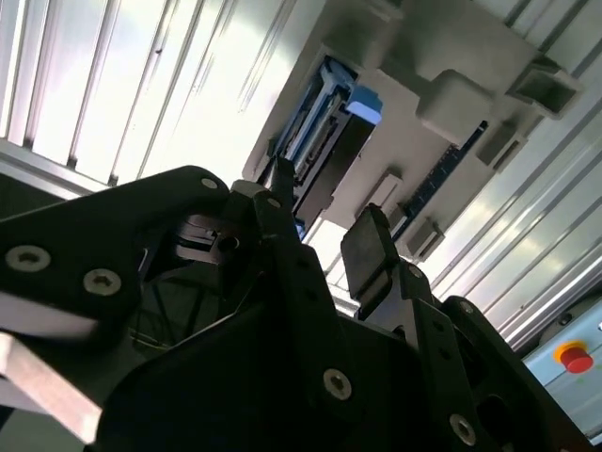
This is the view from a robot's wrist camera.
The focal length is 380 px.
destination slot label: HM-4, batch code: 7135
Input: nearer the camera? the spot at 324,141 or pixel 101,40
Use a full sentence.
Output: When the spot at 324,141 and pixel 101,40 are compared by distance to the camera, the closer is the spot at 324,141.
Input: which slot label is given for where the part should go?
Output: HM-4
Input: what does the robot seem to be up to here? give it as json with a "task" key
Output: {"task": "reaching toward a grey tray holding a blue and black part, maybe to pick or place something"}
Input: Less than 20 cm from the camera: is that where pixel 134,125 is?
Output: no
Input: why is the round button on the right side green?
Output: it's actually red, with a yellow-orange base.
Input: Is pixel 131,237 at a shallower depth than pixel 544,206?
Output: yes
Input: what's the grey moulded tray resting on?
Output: a ridged metal surface
